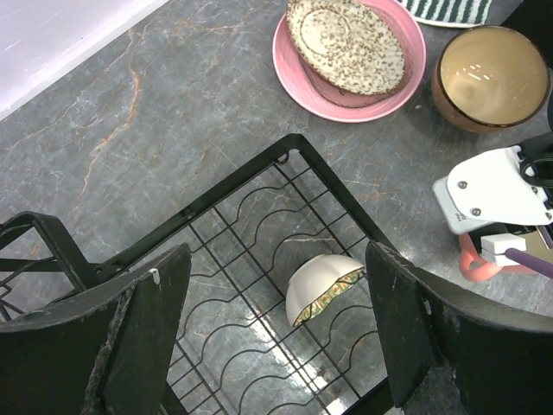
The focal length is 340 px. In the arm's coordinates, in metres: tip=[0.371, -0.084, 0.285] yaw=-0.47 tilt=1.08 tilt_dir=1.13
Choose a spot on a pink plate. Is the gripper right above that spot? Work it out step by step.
Pink plate: pixel (287, 60)
Where the gripper would land: (290, 268)
Gap right in the image ≈ -0.002 m
Gap up in the image ≈ 0.267 m
Image right, in the arm's axes = (cos(yaw), sin(yaw)) = (cos(-0.47), sin(-0.47)) = (0.892, -0.453)
Image up, in the arm's axes = (-sin(yaw), cos(yaw)) = (0.453, 0.892)
Move = gap right × image right + gap up × image up = -0.002 × (0.892, -0.453) + 0.267 × (0.453, 0.892) = (0.119, 0.239) m
Target = tip + move = (0.371, -0.084) + (0.119, 0.239) = (0.490, 0.155) m
Length of the move = √(0.119² + 0.239²) = 0.267 m
Lined up (within 0.02 m)? 0.267 ≥ 0.02, so no
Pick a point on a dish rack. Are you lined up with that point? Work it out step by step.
Dish rack: pixel (282, 211)
Where the gripper would land: (290, 268)
Gap right in the image ≈ -0.009 m
Gap up in the image ≈ 0.071 m
Image right, in the arm's axes = (cos(yaw), sin(yaw)) = (cos(-0.47), sin(-0.47)) = (0.892, -0.453)
Image up, in the arm's axes = (-sin(yaw), cos(yaw)) = (0.453, 0.892)
Move = gap right × image right + gap up × image up = -0.009 × (0.892, -0.453) + 0.071 × (0.453, 0.892) = (0.024, 0.067) m
Target = tip + move = (0.371, -0.084) + (0.024, 0.067) = (0.395, -0.017) m
Length of the move = √(0.024² + 0.067²) = 0.071 m
Lined up (within 0.02 m)? 0.071 ≥ 0.02, so no
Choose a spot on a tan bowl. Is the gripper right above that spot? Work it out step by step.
Tan bowl: pixel (490, 78)
Where the gripper would land: (290, 268)
Gap right in the image ≈ 0.261 m
Gap up in the image ≈ 0.241 m
Image right, in the arm's axes = (cos(yaw), sin(yaw)) = (cos(-0.47), sin(-0.47)) = (0.892, -0.453)
Image up, in the arm's axes = (-sin(yaw), cos(yaw)) = (0.453, 0.892)
Move = gap right × image right + gap up × image up = 0.261 × (0.892, -0.453) + 0.241 × (0.453, 0.892) = (0.342, 0.097) m
Target = tip + move = (0.371, -0.084) + (0.342, 0.097) = (0.713, 0.013) m
Length of the move = √(0.342² + 0.097²) = 0.355 m
Lined up (within 0.02 m)? 0.355 ≥ 0.02, so no
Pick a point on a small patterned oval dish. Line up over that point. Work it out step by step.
Small patterned oval dish: pixel (340, 36)
Where the gripper would land: (290, 268)
Gap right in the image ≈ 0.069 m
Gap up in the image ≈ 0.297 m
Image right, in the arm's axes = (cos(yaw), sin(yaw)) = (cos(-0.47), sin(-0.47)) = (0.892, -0.453)
Image up, in the arm's axes = (-sin(yaw), cos(yaw)) = (0.453, 0.892)
Move = gap right × image right + gap up × image up = 0.069 × (0.892, -0.453) + 0.297 × (0.453, 0.892) = (0.196, 0.234) m
Target = tip + move = (0.371, -0.084) + (0.196, 0.234) = (0.567, 0.150) m
Length of the move = √(0.196² + 0.234²) = 0.305 m
Lined up before moving (within 0.02 m)? 0.305 ≥ 0.02, so no
